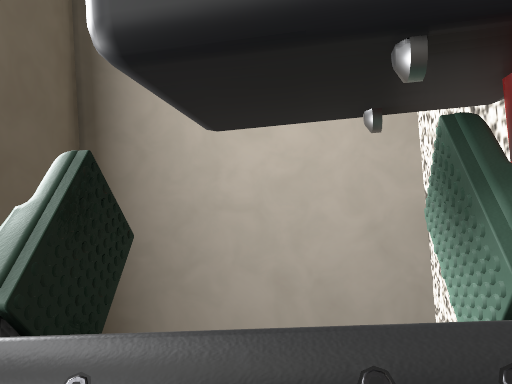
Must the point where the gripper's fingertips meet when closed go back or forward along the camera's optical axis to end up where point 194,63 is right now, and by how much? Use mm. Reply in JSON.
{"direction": "back", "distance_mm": 44}

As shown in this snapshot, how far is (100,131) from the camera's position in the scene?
379.4 centimetres

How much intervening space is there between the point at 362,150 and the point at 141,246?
1985mm

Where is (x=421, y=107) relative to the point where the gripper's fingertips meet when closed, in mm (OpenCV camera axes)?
(52, -25, 13)

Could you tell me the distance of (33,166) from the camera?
3176 millimetres

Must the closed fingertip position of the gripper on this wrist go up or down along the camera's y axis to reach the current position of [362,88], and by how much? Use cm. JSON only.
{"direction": "up", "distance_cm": 2.5}

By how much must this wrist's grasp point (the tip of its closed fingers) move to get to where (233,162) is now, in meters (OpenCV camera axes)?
(-0.188, -0.240, 3.484)

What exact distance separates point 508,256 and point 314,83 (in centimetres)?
5.7

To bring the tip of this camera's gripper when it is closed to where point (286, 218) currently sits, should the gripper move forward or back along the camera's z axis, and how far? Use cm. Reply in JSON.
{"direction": "forward", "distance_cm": 340.5}

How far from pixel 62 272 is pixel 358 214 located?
3.459 m

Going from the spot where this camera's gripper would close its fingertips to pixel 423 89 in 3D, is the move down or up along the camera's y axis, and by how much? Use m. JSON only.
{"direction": "up", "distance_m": 0.026}

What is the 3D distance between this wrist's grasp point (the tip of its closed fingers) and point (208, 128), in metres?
0.038

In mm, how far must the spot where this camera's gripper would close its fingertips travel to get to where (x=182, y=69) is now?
50

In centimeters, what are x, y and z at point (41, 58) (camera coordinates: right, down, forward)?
(-164.6, -102.5, 337.2)

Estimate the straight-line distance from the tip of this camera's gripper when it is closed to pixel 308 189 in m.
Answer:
3.413

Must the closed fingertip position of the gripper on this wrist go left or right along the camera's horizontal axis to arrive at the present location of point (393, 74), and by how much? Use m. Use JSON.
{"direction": "right", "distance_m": 0.030}

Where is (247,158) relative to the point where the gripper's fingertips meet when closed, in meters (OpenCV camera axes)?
(-0.072, -0.272, 3.468)

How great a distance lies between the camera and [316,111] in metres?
0.139

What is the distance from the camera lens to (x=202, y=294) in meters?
3.614

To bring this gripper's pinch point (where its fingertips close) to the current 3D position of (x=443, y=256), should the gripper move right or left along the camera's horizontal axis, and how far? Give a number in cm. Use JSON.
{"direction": "right", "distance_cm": 4.8}
